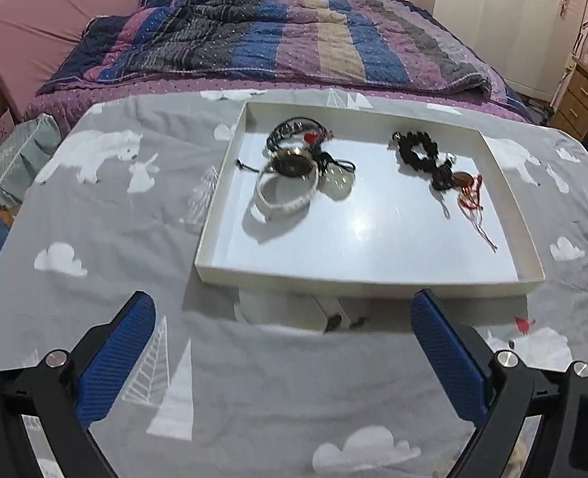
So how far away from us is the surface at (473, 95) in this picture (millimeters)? About 1001mm.
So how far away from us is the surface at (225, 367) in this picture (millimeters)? About 224mm.
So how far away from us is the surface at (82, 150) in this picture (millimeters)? About 355mm.
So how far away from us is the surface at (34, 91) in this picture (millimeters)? About 930mm.
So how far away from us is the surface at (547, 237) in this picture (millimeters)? About 311mm.
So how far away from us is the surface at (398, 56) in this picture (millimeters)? About 1054mm.
